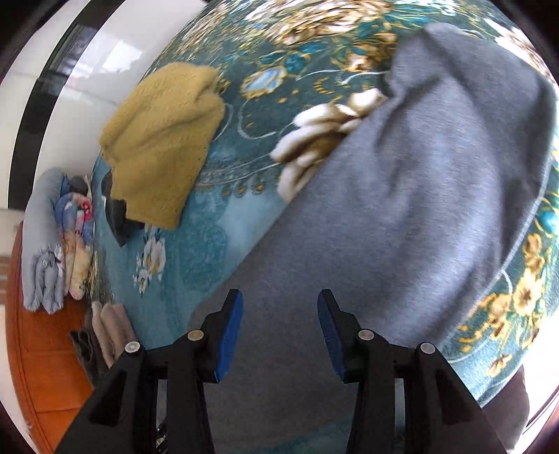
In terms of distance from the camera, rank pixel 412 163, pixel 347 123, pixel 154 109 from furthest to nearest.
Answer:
pixel 154 109
pixel 347 123
pixel 412 163

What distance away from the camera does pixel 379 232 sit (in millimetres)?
148

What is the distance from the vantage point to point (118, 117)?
0.197 metres

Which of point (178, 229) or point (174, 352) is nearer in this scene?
point (174, 352)

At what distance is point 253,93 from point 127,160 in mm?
207

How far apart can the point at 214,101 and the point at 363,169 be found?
23.6 centimetres

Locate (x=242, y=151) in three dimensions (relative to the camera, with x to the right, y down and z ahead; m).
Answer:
(-0.046, -0.113, 0.254)

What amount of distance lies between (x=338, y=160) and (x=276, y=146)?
8.5 cm

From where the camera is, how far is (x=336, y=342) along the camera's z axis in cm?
7.8

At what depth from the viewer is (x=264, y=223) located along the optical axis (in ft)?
0.732

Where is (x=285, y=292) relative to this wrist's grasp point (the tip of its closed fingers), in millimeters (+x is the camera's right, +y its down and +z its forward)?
(5, 8, 48)

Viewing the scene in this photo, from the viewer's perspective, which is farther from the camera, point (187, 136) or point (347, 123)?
point (187, 136)

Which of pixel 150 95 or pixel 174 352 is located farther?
pixel 150 95

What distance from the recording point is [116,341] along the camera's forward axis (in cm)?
32.8

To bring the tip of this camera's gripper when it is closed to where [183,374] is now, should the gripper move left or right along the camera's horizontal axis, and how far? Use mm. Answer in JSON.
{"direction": "left", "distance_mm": 32}

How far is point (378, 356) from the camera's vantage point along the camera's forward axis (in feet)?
0.204

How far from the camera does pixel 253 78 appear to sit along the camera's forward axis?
263 mm

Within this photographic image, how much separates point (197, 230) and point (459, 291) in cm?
30.6

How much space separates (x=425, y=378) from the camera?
4.8 cm

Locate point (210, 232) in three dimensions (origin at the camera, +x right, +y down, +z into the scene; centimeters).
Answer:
(-8.8, -1.0, 27.0)

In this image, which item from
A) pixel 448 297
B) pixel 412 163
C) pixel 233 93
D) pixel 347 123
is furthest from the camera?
pixel 233 93

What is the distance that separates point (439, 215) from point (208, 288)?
0.264 m

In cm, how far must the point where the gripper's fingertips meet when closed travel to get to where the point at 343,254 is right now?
6.3

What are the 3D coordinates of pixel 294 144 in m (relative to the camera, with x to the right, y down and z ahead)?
(0.017, -0.102, 0.211)

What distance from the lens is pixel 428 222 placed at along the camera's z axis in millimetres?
127

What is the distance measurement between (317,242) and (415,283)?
3.29 inches

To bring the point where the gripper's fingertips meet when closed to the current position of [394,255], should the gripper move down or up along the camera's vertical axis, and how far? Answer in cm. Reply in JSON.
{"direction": "up", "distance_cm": 2.5}
